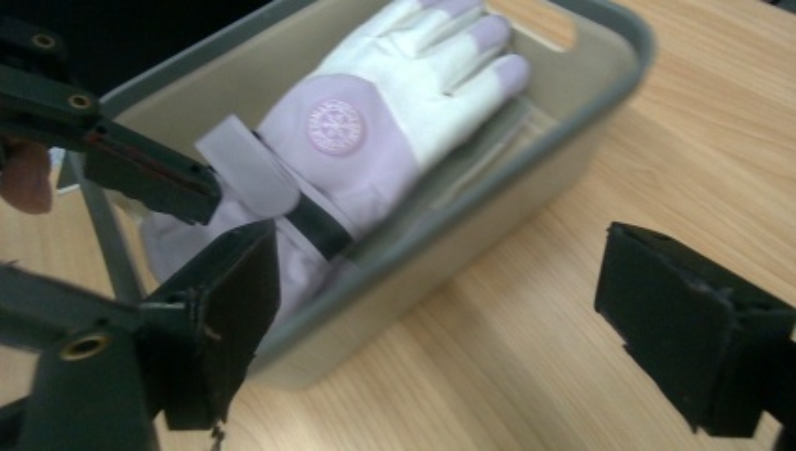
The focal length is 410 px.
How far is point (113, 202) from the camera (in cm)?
21.5
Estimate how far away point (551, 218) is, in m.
0.247
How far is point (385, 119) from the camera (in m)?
0.216
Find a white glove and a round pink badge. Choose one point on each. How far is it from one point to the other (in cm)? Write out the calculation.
White glove: pixel (395, 113), depth ≈ 21.7 cm
Round pink badge: pixel (335, 123), depth ≈ 21.1 cm
Difference in the image plane ≈ 3.2 cm
Depth difference = 21.7 − 21.1 = 0.6 cm
Total distance = √(difference in the image plane² + depth difference²) = √(3.2² + 0.6²) = 3.3 cm
